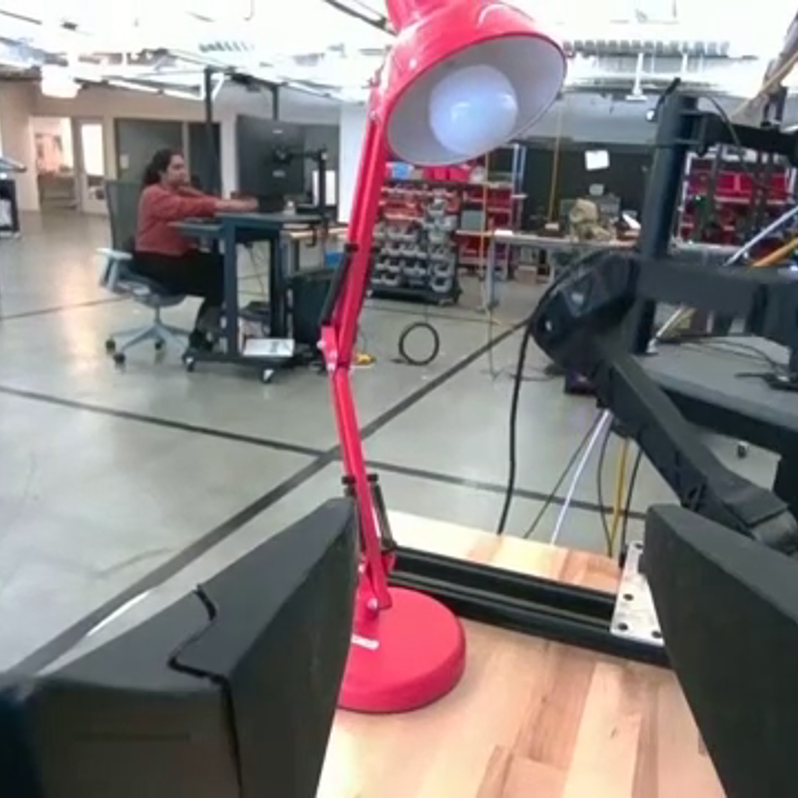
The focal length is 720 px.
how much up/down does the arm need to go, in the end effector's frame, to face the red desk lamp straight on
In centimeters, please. 10.0 centimeters up.
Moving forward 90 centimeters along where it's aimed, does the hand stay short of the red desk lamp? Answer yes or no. No.
